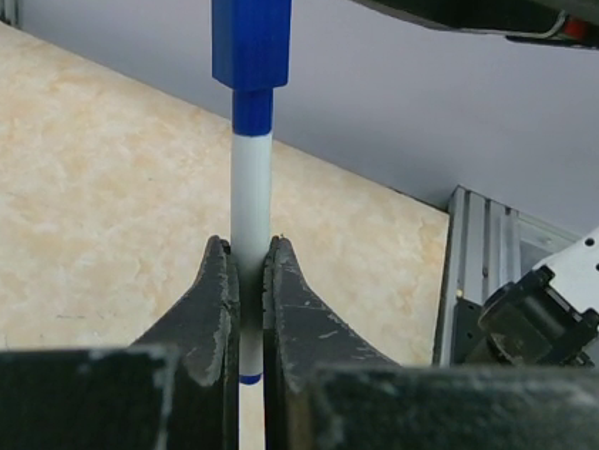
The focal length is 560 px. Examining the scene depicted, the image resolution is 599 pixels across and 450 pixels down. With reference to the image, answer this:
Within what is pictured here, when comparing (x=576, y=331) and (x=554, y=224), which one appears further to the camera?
(x=554, y=224)

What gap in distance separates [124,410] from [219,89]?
77.5 cm

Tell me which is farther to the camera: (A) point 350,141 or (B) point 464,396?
(A) point 350,141

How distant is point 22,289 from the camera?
491 millimetres

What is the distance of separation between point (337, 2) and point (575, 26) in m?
0.575

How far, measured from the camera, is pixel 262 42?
0.340 feet

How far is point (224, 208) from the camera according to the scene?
0.639 m

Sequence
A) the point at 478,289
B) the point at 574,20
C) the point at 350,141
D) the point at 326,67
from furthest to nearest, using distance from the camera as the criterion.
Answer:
the point at 350,141
the point at 326,67
the point at 478,289
the point at 574,20

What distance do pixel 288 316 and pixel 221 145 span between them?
0.641m

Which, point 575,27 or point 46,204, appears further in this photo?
point 46,204

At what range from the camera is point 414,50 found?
694mm

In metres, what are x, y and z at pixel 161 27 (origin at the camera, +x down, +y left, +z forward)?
(-0.281, 0.197, 0.761)

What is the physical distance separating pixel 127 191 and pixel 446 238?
0.398 metres

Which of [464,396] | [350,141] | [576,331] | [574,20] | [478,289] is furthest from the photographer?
[350,141]

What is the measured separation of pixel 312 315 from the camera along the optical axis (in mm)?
97

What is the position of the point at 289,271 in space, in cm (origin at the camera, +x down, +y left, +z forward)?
(1.0, 0.2, 12.1)

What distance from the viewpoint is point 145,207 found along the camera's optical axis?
0.604 m

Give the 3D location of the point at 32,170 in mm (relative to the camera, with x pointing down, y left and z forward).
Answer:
(-60, 296, 588)

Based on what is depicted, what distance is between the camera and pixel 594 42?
0.497 ft

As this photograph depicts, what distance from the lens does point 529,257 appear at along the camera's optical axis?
742mm

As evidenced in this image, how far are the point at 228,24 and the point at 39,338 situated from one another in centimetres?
44.1

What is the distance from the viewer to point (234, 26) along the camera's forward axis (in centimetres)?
10.0

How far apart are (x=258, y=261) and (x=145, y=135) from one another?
60.0cm
